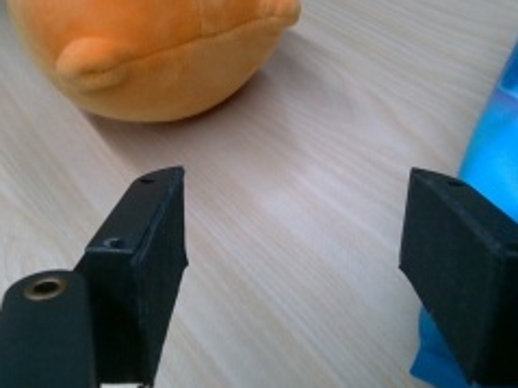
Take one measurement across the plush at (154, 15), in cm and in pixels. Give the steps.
Physical span ≈ 12.5 cm
Opposite edges: (11, 15), (298, 15)
Apparent span = 298 − 11 = 287 px
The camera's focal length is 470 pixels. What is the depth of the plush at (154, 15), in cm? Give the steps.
Distance = focal length × physical span ÷ apparent span = 470 × 12.5 ÷ 287 = 20.5 cm
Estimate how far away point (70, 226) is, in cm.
21.1
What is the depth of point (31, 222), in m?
0.214
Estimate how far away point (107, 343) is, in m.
0.072
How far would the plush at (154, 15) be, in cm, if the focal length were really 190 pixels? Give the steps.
Distance = focal length × physical span ÷ apparent span = 190 × 12.5 ÷ 287 = 8.3 cm
